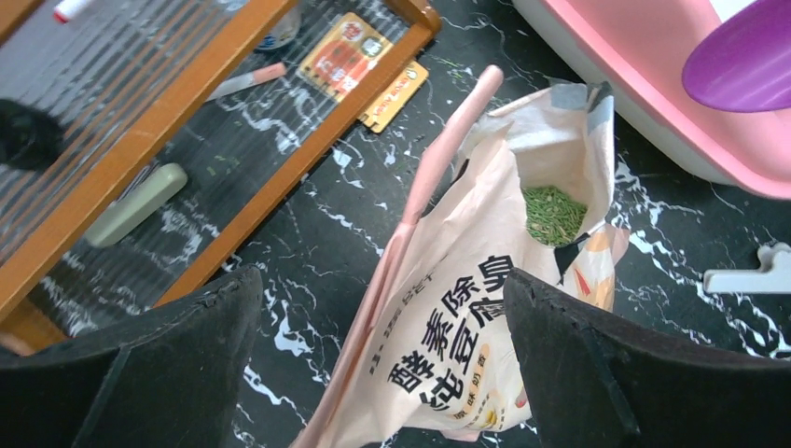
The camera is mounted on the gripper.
Suppose the purple scoop at <737, 67> and the white clip at <765, 280> were aligned directly in front of the lens, one behind the other. Which would hide the other, the purple scoop at <737, 67> or the white clip at <765, 280>? Format: JSON
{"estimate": "the purple scoop"}

Moving straight from the camera at a steady speed, which of the white clip at <765, 280> or the purple scoop at <737, 67> would be reached later? Format: JSON
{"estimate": "the white clip"}

If this photo were rotated a quarter turn anticlockwise, which part would the purple scoop at <737, 67> end up in, bottom or top? Format: JSON
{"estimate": "top"}

